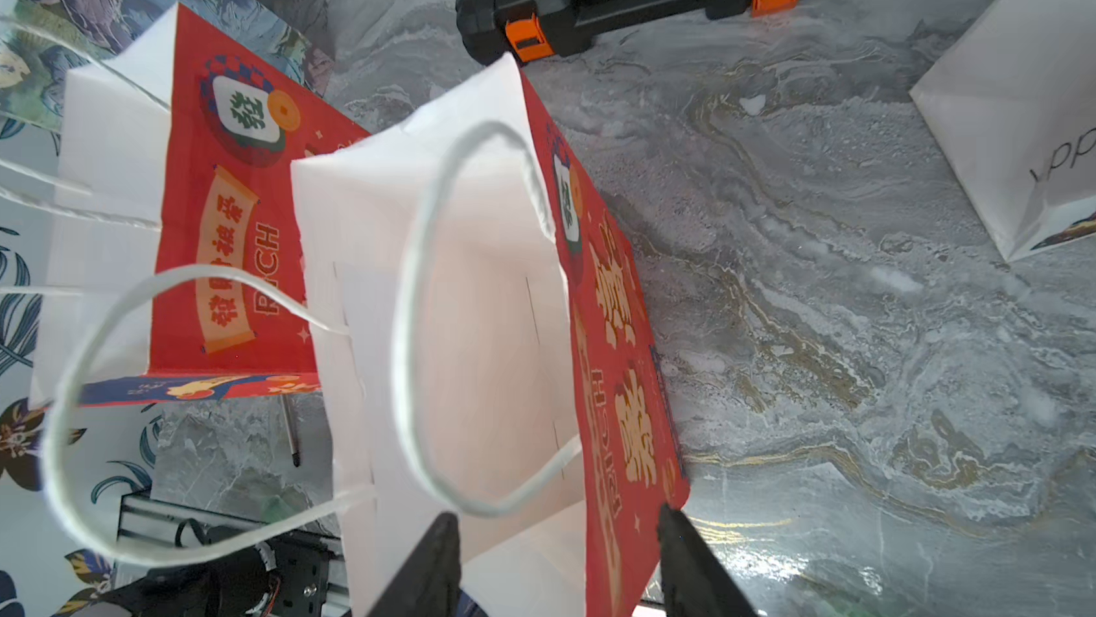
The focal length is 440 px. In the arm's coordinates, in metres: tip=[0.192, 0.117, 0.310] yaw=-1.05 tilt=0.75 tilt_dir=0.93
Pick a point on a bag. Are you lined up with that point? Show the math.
Bag: at (1063, 98)
Where the gripper would land if lowered vertically: (687, 431)
Gap right in the picture ≈ 0.228 m
Gap up in the picture ≈ 0.187 m
Picture right, in the arm's axes = (cos(yaw), sin(yaw)) = (cos(-1.05), sin(-1.05)) = (0.498, -0.867)
Picture up, in the arm's axes = (-sin(yaw), cos(yaw)) = (0.867, 0.498)
Move = gap right * picture right + gap up * picture up = 0.228 * (0.498, -0.867) + 0.187 * (0.867, 0.498) = (0.276, -0.105) m
Goal = tip + move = (0.192, 0.117) + (0.276, -0.105) = (0.468, 0.012) m
Distance to move = sqrt(0.276^2 + (-0.105)^2) = 0.295 m
Lined up (within 0.02 m)? 0.295 >= 0.02, so no
